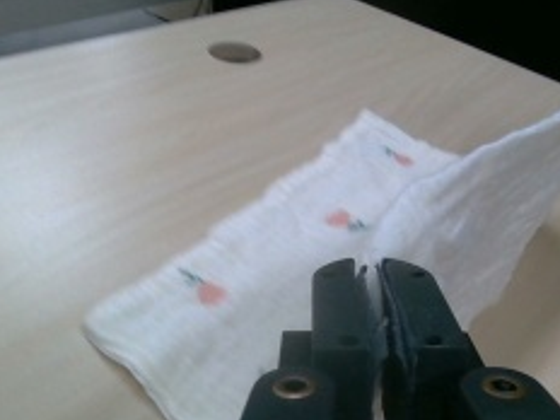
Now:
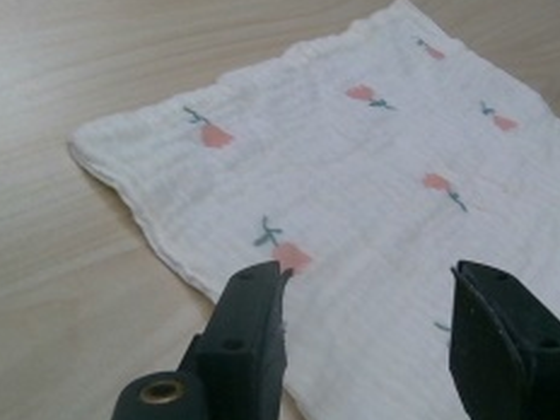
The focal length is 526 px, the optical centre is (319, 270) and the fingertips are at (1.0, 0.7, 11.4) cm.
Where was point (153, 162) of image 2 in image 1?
[157, 334]
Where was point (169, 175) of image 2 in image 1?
[173, 344]
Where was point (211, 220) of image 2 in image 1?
[214, 381]
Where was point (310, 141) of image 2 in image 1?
[296, 280]
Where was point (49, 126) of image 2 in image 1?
[64, 313]
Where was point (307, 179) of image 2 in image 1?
[297, 321]
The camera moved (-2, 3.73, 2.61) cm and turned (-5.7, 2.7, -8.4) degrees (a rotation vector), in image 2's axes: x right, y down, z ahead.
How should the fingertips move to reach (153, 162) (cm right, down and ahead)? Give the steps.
In image 1: (157, 334)
Lens distortion: small
Without the rotation = (157, 334) rotated by (5.7, -2.7, 8.4) degrees = (126, 256)
Parallax in y = 256 - 162 = 94 px
Pixels from centre = 256 - 270 = -14 px
Depth = (focal length * move down - pixels from centre * move ahead) / parallax = (526 * 3.73 - (-14) * 2.61) / 94 = (1961.98 - (-36.54)) / 94 = 1998.52 / 94 = 21.3 cm
Right of the camera = (x - centre x) * depth / focal length = (153 - 319) * 21.3 / 526 = -6.7 cm
Down from the camera = (y - centre y) * depth / focal length = (162 - 270) * 21.3 / 526 = -4.4 cm
Offset = (right, down, depth) - fingertips = (-6.7, -4.4, 21.3) - (1.0, 0.7, 11.4) = (-7.7, -5.1, 9.9) cm
Between the fingers? no
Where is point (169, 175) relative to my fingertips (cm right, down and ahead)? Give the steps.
In image 1: (173, 344)
Lens distortion: small
Without the rotation = (173, 344) rotated by (5.7, -2.7, 8.4) degrees = (142, 268)
Parallax in y = 268 - 175 = 93 px
Pixels from centre = 268 - 270 = -2 px
Depth = (focal length * move down - pixels from centre * move ahead) / parallax = (526 * 3.73 - (-2) * 2.61) / 93 = (1961.98 - (-5.22)) / 93 = 1967.2 / 93 = 21.2 cm
Right of the camera = (x - centre x) * depth / focal length = (169 - 319) * 21.2 / 526 = -6.0 cm
Down from the camera = (y - centre y) * depth / focal length = (175 - 270) * 21.2 / 526 = -3.8 cm
Offset = (right, down, depth) - fingertips = (-6.0, -3.8, 21.2) - (1.0, 0.7, 11.4) = (-7.0, -4.5, 9.8) cm
Between the fingers? no
